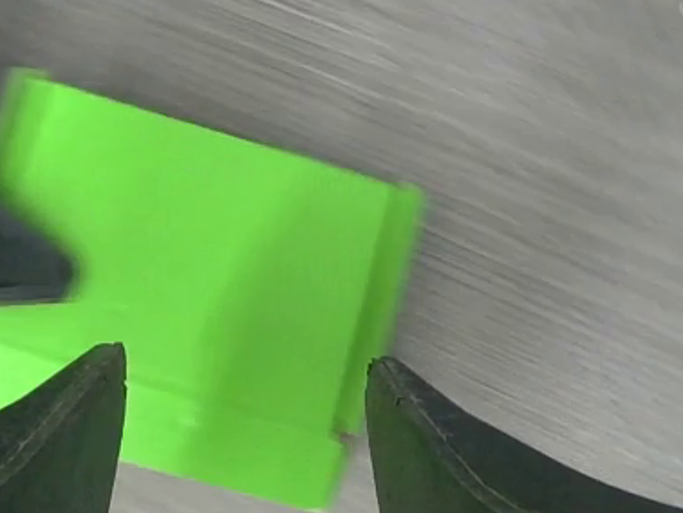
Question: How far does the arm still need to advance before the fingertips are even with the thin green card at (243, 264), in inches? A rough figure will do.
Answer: The axial distance from the jaws to the thin green card at (243, 264) is 3 inches.

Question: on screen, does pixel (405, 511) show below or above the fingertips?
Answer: Pixel (405, 511) appears below the fingertips in the image.

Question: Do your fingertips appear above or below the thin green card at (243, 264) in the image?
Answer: The fingertips appear below the thin green card at (243, 264) in the image.

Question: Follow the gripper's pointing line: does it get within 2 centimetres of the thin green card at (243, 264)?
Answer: no

